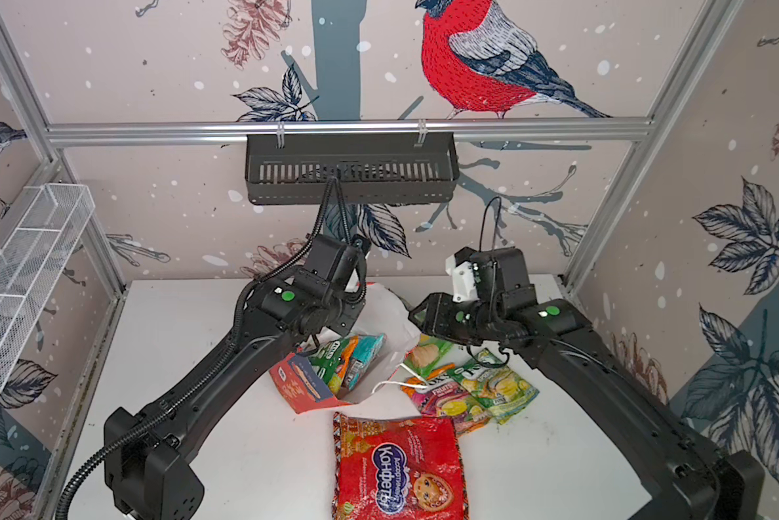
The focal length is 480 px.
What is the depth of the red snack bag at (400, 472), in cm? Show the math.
Real size ≈ 23.4 cm
Edges: (335, 470), (465, 474)
Size in pixels = √((465 - 335)² + (474 - 470)²) = 130 px
Distance = focal length · real size / size in pixels = 480 · 23.4 / 130 = 86.4 cm
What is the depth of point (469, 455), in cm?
93.6
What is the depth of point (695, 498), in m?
0.41
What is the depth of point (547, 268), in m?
1.23
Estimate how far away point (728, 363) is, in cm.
77.7
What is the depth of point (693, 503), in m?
0.41
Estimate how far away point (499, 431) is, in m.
0.96
